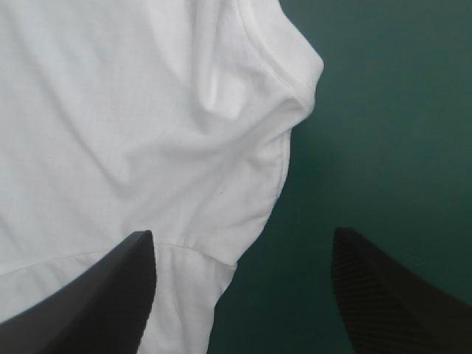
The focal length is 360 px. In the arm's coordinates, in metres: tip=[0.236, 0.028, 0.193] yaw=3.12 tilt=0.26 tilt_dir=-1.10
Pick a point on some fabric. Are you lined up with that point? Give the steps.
Fabric: pixel (150, 112)
Spot straight below the gripper: (260, 185)
Offset right in the image: about -0.074 m
Offset up in the image: about 0.046 m
Image right, in the arm's axes = (cos(yaw), sin(yaw)) = (cos(3.12), sin(3.12)) = (-1.000, 0.022)
Image up, in the arm's axes = (-sin(yaw), cos(yaw)) = (-0.022, -1.000)
Move = offset right * image right + offset up * image up = -0.074 * (-1.000, 0.022) + 0.046 * (-0.022, -1.000) = (0.073, -0.048) m
New position = tip + move = (0.236, 0.028) + (0.073, -0.048) = (0.309, -0.020) m
Distance to move = sqrt(0.073^2 + (-0.048)^2) = 0.087 m
Lined up (within 0.02 m)? 0.087 >= 0.02, so no
